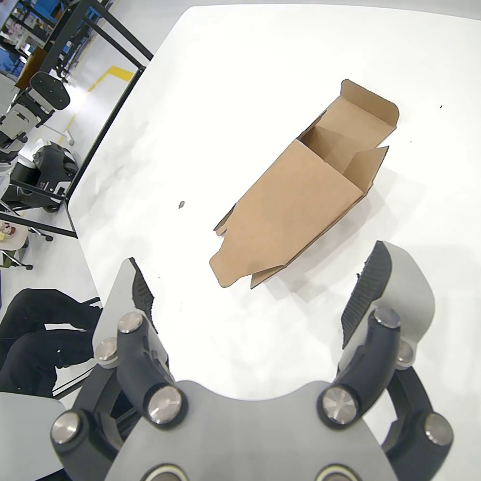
At full length, the cardboard at (329, 168) measures close to 24.3 centimeters.
